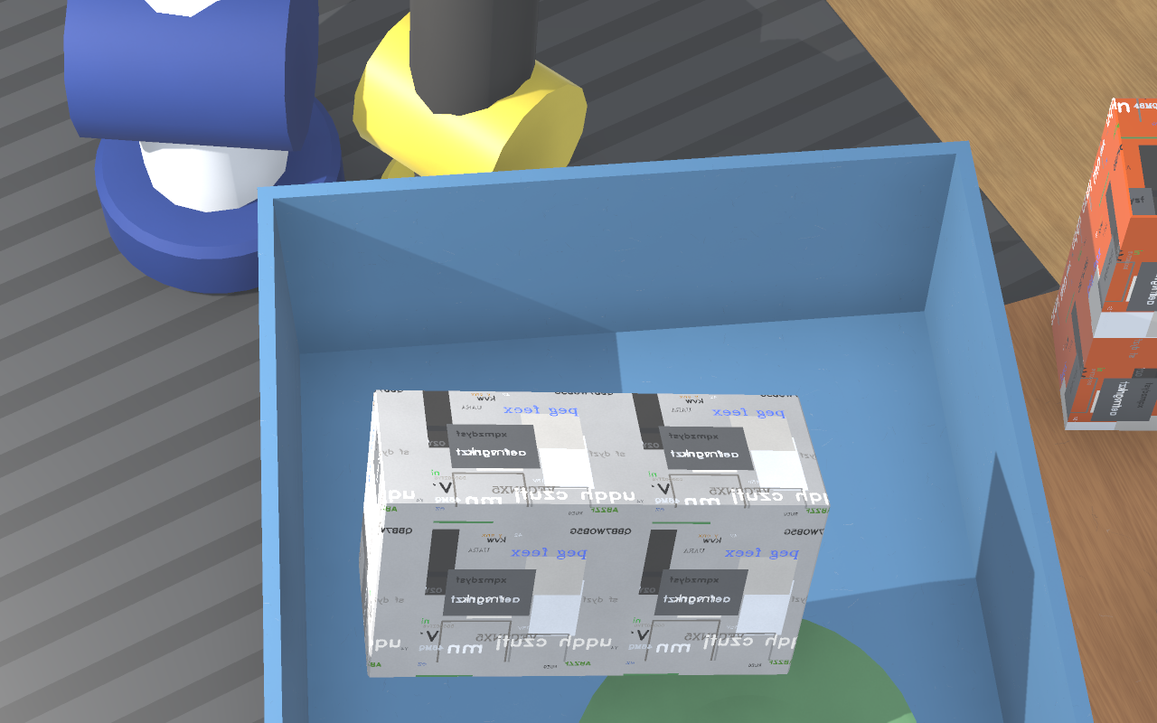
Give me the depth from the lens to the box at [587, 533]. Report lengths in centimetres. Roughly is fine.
Close to 92 cm.
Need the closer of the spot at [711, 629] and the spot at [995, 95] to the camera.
Should be the spot at [711, 629].
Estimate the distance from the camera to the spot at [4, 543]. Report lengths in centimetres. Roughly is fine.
Approximately 108 cm.
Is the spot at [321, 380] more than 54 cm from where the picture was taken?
yes
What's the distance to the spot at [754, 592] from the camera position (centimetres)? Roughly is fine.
Maybe 95 cm.
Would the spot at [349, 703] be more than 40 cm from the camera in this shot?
yes
